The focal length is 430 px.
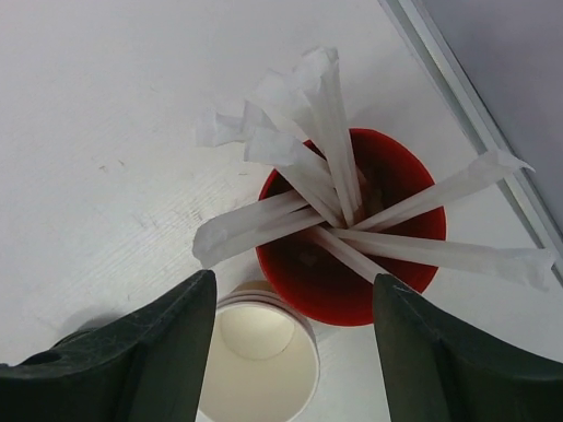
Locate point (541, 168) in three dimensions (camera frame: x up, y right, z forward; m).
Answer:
(0.040, 0.247, 0.397)

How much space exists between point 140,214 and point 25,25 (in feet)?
0.591

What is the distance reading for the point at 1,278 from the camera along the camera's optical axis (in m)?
0.384

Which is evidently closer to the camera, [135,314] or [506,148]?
[135,314]

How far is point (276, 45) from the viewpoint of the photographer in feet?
1.215

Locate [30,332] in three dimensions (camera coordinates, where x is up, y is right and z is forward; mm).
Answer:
(-109, -225, 388)

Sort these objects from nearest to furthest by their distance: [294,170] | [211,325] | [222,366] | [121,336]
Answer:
[121,336] < [211,325] < [294,170] < [222,366]

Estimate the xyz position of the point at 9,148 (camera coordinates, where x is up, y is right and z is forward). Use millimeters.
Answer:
(53, -231, 376)

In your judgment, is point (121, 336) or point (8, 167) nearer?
point (121, 336)

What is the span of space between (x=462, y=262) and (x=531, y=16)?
20.5 cm

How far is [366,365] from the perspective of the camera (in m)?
0.392

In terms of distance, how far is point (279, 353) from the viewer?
0.354 m

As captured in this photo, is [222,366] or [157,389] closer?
[157,389]

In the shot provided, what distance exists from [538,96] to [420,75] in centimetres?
9.7

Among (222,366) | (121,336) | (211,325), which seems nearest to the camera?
(121,336)

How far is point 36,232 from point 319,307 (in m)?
0.273

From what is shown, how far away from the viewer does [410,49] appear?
0.374 metres

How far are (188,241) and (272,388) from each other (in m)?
0.147

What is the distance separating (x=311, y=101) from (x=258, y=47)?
22.3cm

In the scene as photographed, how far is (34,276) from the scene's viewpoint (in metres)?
0.384

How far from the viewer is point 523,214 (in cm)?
39.0

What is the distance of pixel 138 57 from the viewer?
0.371m

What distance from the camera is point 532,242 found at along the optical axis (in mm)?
383
